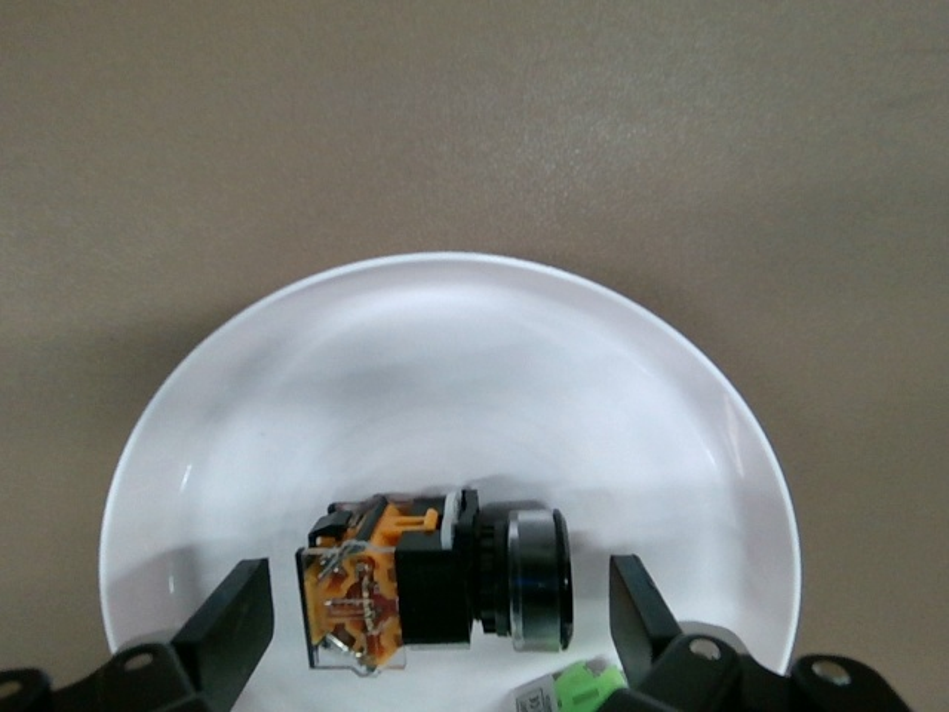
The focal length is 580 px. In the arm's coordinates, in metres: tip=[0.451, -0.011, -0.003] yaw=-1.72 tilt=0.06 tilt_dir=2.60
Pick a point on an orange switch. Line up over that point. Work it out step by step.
Orange switch: pixel (432, 580)
Going straight down, the gripper lands at: (439, 567)
Error right in the image ≈ 0.000 m
Error up in the image ≈ 0.010 m (as if seen from straight overhead; perspective puts the point's pixel below the landing spot)
Image right, in the arm's axes = (cos(yaw), sin(yaw)) = (cos(-1.72), sin(-1.72)) = (-0.149, -0.989)
Image up, in the arm's axes = (-sin(yaw), cos(yaw)) = (0.989, -0.149)
Move = error right × image right + error up × image up = 0.000 × (-0.149, -0.989) + 0.010 × (0.989, -0.149) = (0.010, -0.001) m
Goal = tip + move = (0.451, -0.011) + (0.010, -0.001) = (0.461, -0.012) m
Length of the move = √(0.010² + (-0.001)²) = 0.010 m
Lined up already (within 0.02 m)? 0.010 < 0.02, so yes
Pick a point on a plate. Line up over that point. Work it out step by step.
Plate: pixel (444, 399)
Going straight down, the gripper lands at: (439, 567)
Error right in the image ≈ 0.003 m
Error up in the image ≈ 0.050 m
Image right, in the arm's axes = (cos(yaw), sin(yaw)) = (cos(-1.72), sin(-1.72)) = (-0.149, -0.989)
Image up, in the arm's axes = (-sin(yaw), cos(yaw)) = (0.989, -0.149)
Move = error right × image right + error up × image up = 0.003 × (-0.149, -0.989) + 0.050 × (0.989, -0.149) = (0.049, -0.010) m
Goal = tip + move = (0.451, -0.011) + (0.049, -0.010) = (0.500, -0.021) m
Length of the move = √(0.049² + (-0.010)²) = 0.050 m
Lined up already (within 0.02 m)? 0.050 ≥ 0.02, so no
